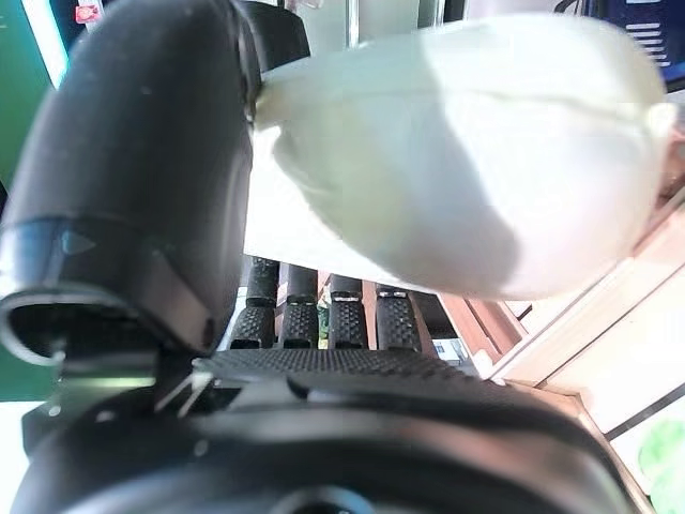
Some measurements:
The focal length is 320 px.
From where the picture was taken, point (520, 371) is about 0.371 m away.
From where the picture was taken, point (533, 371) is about 0.375 m away.
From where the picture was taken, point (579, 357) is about 0.373 m away.
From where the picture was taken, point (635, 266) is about 0.313 m away.
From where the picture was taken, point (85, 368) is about 0.050 m away.
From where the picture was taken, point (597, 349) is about 0.368 m away.
